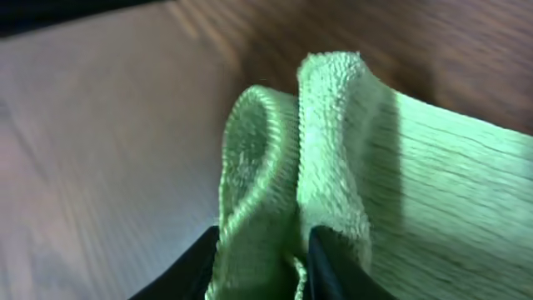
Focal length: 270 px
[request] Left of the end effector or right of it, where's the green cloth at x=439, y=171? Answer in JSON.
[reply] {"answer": "right"}
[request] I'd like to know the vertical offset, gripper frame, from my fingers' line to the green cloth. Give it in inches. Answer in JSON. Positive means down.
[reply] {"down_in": -0.3}
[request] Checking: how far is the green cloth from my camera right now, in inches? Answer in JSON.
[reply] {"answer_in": 5.1}
